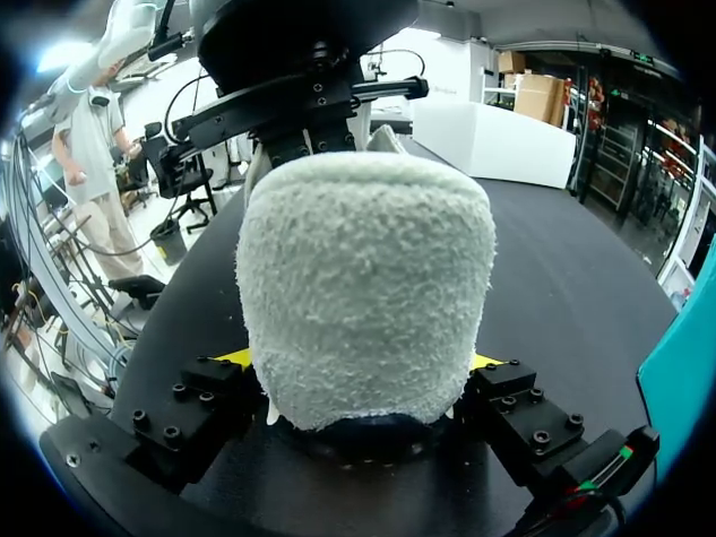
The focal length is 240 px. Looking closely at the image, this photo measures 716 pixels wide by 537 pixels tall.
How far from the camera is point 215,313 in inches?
6.01

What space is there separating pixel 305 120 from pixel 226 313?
0.137 meters

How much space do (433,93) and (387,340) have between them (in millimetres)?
4576

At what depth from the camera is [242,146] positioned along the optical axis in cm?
171.1

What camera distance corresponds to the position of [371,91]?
4.08 inches

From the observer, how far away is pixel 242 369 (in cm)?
7.6

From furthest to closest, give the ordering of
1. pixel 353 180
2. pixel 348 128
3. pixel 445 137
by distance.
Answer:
pixel 445 137 > pixel 348 128 > pixel 353 180

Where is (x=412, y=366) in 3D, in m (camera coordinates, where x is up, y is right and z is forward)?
(-0.025, 0.014, 0.057)

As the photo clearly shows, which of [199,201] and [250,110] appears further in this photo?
[199,201]

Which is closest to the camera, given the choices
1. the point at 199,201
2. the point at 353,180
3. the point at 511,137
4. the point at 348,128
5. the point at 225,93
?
the point at 353,180

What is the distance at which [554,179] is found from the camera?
0.377 metres

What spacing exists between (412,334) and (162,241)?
6.091ft

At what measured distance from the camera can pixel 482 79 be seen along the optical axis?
301.5 cm

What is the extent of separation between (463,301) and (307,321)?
0.130 ft

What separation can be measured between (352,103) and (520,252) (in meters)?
0.209

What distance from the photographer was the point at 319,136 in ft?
0.347

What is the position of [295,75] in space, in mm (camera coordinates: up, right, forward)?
(88, -29, 80)

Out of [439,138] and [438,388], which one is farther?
[439,138]

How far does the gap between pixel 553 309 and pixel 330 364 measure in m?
0.188

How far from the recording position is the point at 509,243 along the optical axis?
0.215m

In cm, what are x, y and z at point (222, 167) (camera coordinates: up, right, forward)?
(99.6, -135.7, 195.8)

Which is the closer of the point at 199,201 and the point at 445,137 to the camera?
the point at 445,137

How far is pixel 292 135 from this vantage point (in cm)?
10.0
